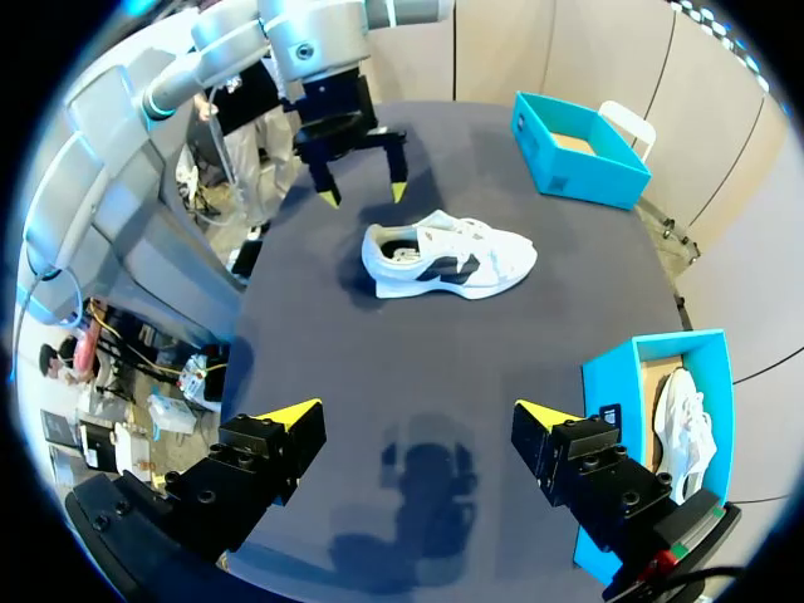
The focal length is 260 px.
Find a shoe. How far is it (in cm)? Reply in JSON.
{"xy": [472, 260], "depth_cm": 39.3}
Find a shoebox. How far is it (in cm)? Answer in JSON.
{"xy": [579, 157], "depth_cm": 42.6}
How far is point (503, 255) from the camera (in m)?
0.401
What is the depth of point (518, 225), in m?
0.503
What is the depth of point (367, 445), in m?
0.350
